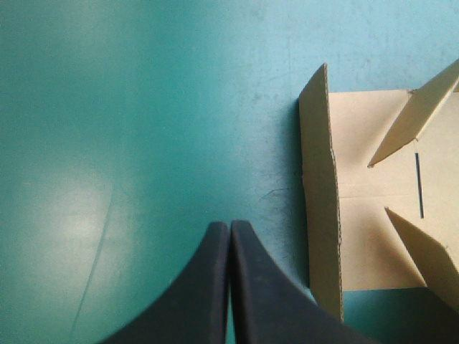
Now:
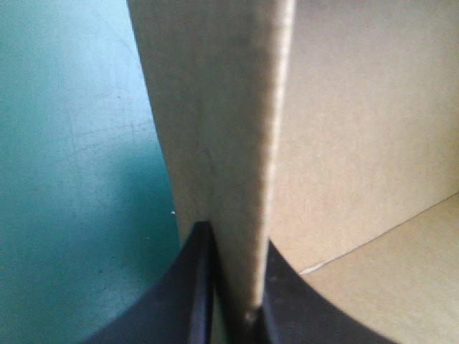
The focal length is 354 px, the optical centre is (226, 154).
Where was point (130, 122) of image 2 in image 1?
[338, 52]
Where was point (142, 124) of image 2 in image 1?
[348, 55]
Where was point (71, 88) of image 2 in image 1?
[294, 18]
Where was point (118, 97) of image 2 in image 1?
[331, 28]
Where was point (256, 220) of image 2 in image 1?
moved
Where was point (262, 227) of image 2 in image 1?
moved
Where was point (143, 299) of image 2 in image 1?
on the gripper
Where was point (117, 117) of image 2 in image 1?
[327, 46]
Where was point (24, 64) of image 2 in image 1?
out of view
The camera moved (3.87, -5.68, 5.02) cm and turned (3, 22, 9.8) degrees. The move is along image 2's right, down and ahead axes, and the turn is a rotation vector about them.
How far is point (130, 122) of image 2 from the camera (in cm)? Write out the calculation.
Same point in image 1: (338, 52)
Lens distortion: small
Corrected for the turn = (338, 52) rotated by (-3, -22, -9.8) degrees = (182, 70)
Shift in x = 182 - 130 = 52 px
Pixels from centre = 182 - 226 = -44 px
Depth = (focal length * move right - pixels from centre * move ahead) / shift = (354 * 3.87 - (-44) * 5.02) / 52 = (1369.98 - (-220.88)) / 52 = 1590.86 / 52 = 30.6 cm
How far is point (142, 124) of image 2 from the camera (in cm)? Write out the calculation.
Same point in image 1: (348, 55)
Lens distortion: small
Corrected for the turn = (348, 55) rotated by (-3, -22, -9.8) degrees = (192, 72)
Shift in y = 72 - 124 = -52 px
Pixels from centre = 72 - 154 = -82 px
Depth = (focal length * move down - pixels from centre * move ahead) / shift = (354 * (-5.68) - (-82) * 5.02) / (-52) = (-2010.72 - (-411.64)) / (-52) = -1599.08 / (-52) = 30.8 cm
